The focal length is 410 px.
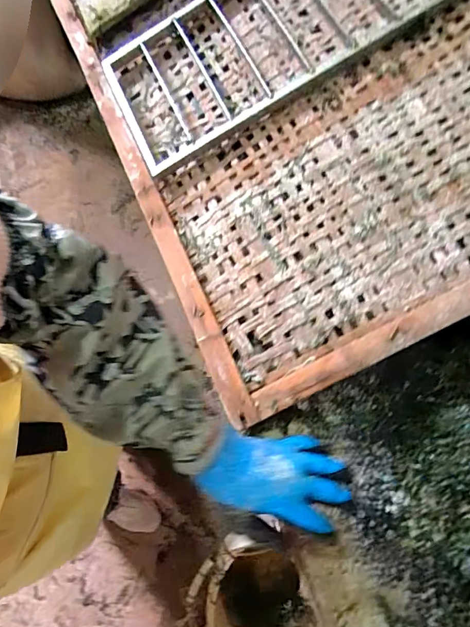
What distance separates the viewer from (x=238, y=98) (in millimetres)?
630

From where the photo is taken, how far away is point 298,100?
0.583 meters

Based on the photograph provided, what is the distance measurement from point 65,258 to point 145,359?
0.115m

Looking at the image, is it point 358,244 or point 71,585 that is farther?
point 71,585

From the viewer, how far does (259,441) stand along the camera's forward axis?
44.7 centimetres

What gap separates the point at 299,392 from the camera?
511 millimetres

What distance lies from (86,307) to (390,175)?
1.369ft

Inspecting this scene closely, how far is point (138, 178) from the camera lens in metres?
0.626

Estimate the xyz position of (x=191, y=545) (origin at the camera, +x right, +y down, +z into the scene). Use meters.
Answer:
(-0.128, 0.659, 1.158)

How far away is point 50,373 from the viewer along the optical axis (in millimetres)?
360

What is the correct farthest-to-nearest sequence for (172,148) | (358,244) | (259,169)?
(172,148)
(259,169)
(358,244)

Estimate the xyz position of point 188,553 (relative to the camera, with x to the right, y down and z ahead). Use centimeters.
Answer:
(-13.7, 67.8, 115.0)

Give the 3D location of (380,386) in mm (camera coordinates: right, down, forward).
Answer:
(194, 100, 568)

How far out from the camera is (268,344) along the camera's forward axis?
1.772ft

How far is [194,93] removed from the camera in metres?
0.654

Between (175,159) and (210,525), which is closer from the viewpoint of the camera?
(175,159)

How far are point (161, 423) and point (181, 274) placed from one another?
0.254 m

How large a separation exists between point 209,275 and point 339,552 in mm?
387

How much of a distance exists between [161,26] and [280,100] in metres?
0.264

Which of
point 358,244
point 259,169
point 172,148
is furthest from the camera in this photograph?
point 172,148

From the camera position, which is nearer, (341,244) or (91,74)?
(341,244)

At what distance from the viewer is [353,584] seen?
1.610ft

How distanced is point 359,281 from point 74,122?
153.7cm
